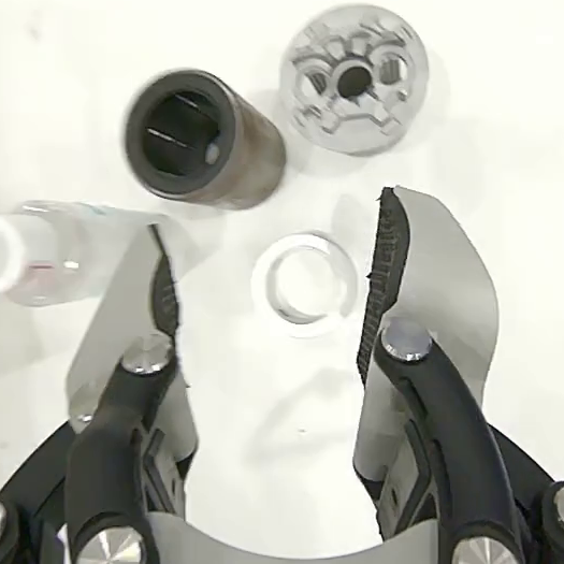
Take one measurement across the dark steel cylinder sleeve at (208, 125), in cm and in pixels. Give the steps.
Real span ≈ 4.7 cm
Edge pixels: (195, 202), (217, 78)
Span in pixels = √((217 - 195)² + (202 - 78)²) = 126 px
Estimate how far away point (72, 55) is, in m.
0.288
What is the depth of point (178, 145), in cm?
22.9
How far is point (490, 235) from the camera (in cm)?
23.9
